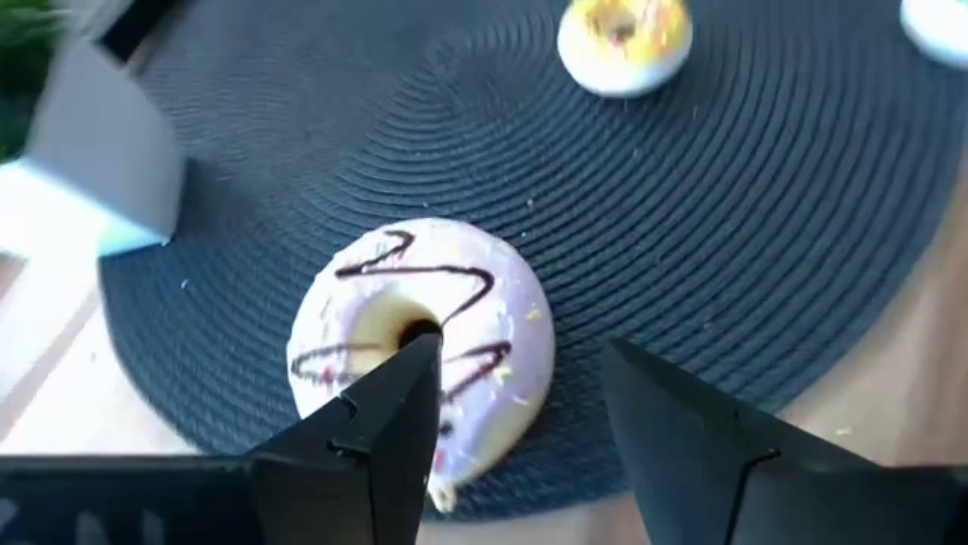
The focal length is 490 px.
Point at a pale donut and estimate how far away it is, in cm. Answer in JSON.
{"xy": [425, 270], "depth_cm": 14.6}
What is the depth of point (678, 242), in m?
0.164
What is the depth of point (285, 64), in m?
0.246
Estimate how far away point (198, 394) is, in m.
0.184
